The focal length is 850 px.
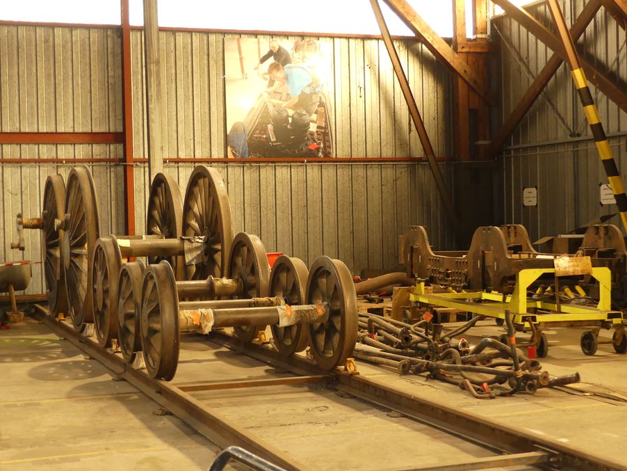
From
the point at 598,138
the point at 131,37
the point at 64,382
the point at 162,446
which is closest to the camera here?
the point at 162,446

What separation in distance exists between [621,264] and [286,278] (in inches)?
182

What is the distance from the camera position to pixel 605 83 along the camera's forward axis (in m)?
13.8

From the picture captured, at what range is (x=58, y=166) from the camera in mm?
15608

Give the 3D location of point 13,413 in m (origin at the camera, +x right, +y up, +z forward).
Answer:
(-2.39, -1.42, 6.76)

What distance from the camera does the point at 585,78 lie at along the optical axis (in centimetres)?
1365

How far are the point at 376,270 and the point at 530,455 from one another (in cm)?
1238

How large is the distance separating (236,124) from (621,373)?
33.1 ft

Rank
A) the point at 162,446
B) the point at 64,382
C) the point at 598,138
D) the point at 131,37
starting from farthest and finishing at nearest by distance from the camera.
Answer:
the point at 131,37
the point at 598,138
the point at 64,382
the point at 162,446

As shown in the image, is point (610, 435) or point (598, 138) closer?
point (610, 435)

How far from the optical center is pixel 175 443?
577cm

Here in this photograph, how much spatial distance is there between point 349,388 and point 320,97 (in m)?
10.6

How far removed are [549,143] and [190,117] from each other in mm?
6872

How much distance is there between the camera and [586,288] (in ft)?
38.0

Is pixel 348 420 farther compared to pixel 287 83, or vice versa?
pixel 287 83

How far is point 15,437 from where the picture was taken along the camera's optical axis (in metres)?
5.96

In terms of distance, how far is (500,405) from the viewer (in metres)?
7.00

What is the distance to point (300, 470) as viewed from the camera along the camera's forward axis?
440 centimetres

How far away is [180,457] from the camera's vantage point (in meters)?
5.42

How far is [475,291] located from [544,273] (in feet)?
4.93

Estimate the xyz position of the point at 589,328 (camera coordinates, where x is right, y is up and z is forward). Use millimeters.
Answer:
(3794, -1269, 11635)

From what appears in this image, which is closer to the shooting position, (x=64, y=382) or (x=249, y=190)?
(x=64, y=382)

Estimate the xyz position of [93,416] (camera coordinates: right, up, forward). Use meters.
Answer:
(-1.72, -1.41, 6.62)
